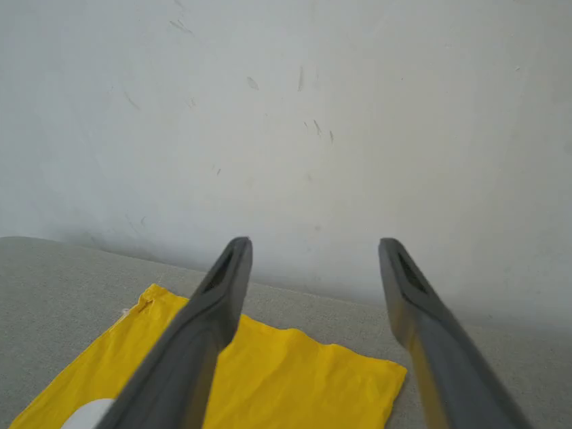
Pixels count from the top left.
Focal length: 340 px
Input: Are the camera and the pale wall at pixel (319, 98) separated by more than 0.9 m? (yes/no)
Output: no
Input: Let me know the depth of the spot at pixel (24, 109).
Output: roughly 0.615 m
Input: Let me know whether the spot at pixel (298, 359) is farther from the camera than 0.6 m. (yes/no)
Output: no
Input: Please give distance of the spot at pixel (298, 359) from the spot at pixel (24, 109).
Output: roughly 0.637 m
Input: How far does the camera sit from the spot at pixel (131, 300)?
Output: roughly 0.480 m
